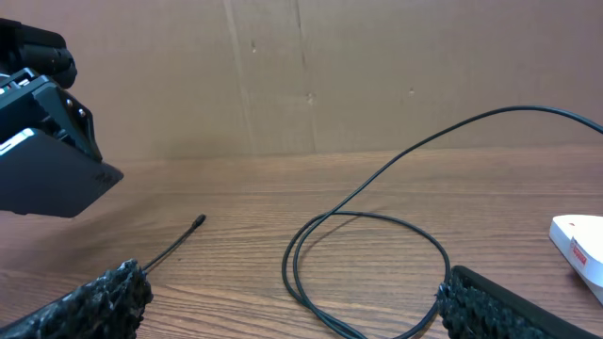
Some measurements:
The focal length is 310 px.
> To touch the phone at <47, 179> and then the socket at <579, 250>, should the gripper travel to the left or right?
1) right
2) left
1
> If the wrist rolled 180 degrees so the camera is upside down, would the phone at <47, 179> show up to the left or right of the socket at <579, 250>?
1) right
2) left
1
